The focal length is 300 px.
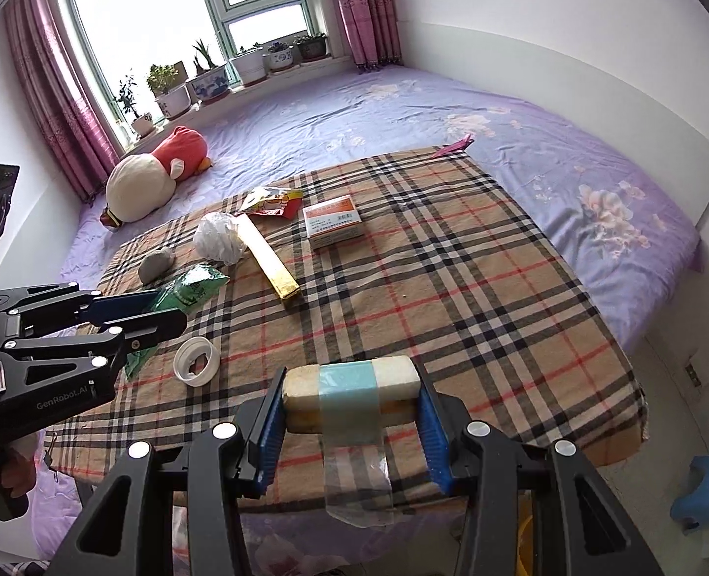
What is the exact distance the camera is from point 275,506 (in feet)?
0.44

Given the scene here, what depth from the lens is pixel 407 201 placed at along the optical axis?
0.977ft

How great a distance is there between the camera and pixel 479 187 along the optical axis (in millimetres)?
295

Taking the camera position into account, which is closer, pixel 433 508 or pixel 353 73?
pixel 433 508

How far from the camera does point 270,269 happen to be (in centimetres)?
24.8

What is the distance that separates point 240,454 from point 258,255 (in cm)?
21.6

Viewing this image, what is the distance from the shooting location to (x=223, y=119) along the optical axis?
1392mm

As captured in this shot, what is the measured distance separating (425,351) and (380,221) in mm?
142

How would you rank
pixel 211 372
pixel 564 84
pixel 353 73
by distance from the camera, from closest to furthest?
pixel 211 372
pixel 564 84
pixel 353 73

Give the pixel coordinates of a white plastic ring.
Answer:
[197,362]

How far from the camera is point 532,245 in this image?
0.741 ft

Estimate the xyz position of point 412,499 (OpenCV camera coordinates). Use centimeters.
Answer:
(3.1, 11.1, 13.0)

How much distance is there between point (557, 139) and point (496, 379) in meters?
1.02

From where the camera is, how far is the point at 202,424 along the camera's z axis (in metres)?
0.18

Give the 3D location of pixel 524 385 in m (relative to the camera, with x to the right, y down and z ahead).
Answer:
(0.102, 0.058, 0.155)

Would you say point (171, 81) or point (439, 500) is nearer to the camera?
point (439, 500)

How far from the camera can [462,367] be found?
0.17 meters

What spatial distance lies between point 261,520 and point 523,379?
392 mm

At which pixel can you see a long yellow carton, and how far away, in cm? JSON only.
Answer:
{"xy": [271, 260], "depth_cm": 25.5}
